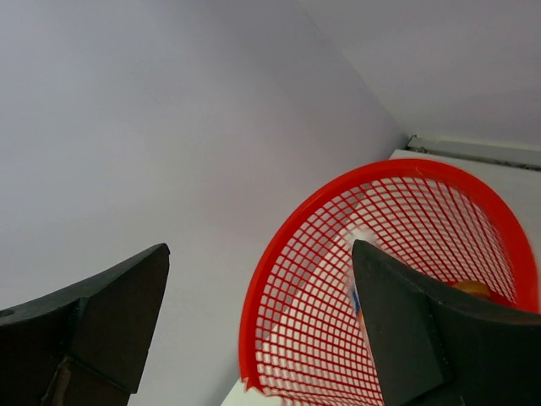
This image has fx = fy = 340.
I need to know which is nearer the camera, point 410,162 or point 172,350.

Point 410,162

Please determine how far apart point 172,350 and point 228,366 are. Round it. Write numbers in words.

Five inches

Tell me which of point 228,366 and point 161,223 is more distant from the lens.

Point 228,366

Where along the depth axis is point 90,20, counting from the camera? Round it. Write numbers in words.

Fifteen inches

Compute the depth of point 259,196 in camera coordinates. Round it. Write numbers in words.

Twenty-two inches

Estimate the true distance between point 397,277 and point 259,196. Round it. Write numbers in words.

Eighteen inches

